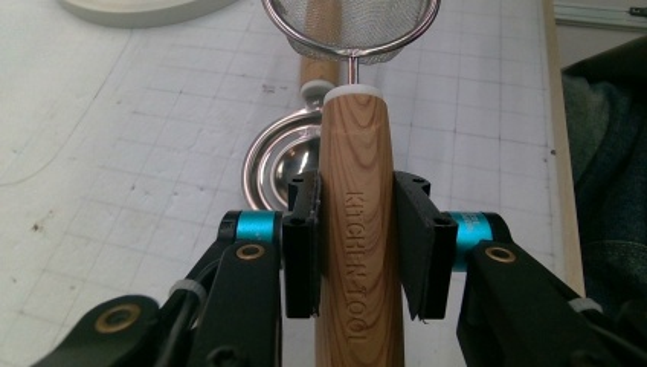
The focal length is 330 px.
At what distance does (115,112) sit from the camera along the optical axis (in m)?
0.205

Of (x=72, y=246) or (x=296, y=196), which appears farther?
(x=72, y=246)

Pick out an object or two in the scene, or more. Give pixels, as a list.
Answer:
- mesh strainer (351,26)

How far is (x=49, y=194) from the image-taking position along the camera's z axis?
0.183 metres

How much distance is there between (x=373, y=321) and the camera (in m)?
0.072

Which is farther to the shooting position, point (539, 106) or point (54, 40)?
point (54, 40)

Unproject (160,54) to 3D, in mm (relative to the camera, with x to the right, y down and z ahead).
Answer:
(-111, -88, 225)

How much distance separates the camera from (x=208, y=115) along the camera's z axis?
7.83 inches

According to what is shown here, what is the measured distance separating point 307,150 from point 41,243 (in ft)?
0.479

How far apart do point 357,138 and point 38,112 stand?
0.231m

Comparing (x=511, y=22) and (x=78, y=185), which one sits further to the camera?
(x=511, y=22)

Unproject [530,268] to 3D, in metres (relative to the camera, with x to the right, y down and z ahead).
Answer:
(0.039, 0.016, 0.062)

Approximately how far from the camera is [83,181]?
0.185m

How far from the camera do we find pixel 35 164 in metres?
0.193

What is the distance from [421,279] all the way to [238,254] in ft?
0.126

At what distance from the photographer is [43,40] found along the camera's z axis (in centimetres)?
24.0

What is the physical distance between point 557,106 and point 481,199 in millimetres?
78

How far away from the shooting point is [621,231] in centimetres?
22.7
